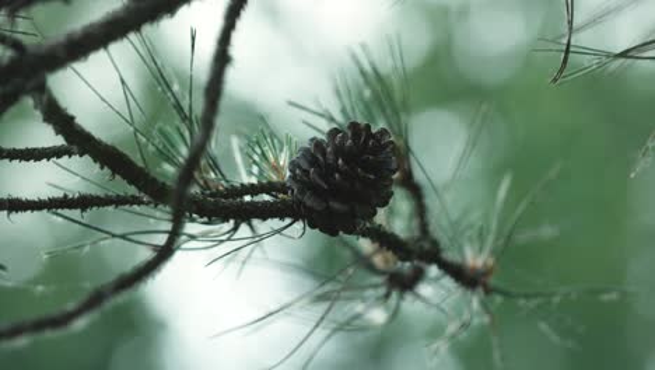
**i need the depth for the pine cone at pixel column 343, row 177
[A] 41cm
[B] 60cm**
[B]

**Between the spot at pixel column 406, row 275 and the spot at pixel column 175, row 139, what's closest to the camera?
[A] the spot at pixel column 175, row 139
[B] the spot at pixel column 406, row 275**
[A]

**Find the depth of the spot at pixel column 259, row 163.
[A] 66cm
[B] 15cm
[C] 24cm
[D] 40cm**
[A]

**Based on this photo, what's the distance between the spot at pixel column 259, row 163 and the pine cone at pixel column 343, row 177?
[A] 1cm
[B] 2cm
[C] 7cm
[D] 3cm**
[C]

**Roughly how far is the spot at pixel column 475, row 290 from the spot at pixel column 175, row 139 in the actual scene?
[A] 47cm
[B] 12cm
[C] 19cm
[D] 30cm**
[C]

